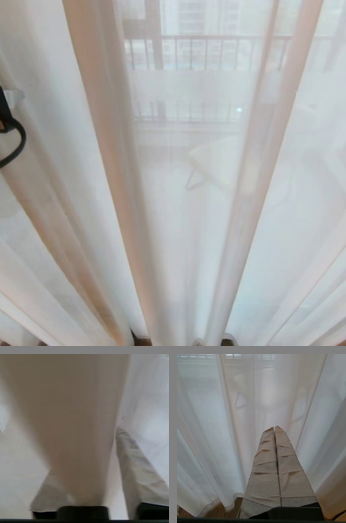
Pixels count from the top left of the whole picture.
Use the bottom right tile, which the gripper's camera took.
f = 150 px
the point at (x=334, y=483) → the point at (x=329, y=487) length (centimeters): 4.5
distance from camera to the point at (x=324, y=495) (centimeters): 88.5
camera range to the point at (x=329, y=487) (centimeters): 81.6
